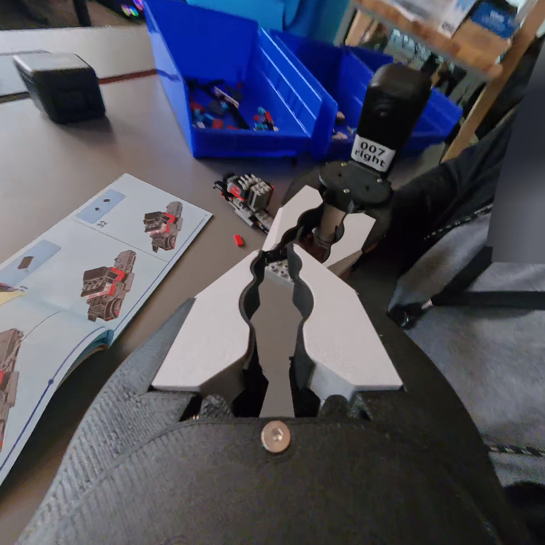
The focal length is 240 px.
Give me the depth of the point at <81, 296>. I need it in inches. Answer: 8.9 inches.
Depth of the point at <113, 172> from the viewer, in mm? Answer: 315 millimeters.
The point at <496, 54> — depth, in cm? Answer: 111.9 centimeters.
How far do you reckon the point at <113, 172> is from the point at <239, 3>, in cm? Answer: 51.3 centimeters.
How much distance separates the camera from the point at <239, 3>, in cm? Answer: 52.4 centimeters.
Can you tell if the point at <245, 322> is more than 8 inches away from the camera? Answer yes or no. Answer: No.
